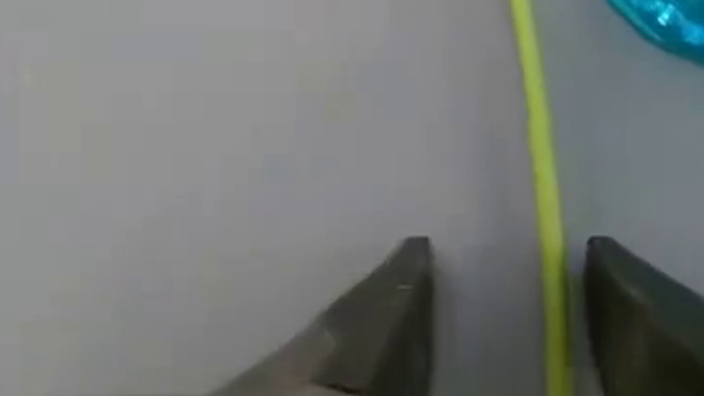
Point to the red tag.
The camera can't see the red tag from here.
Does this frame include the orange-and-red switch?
No
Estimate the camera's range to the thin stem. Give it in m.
Roughly 0.102m from the viewpoint.
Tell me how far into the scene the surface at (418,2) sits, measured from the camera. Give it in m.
0.109m or so.
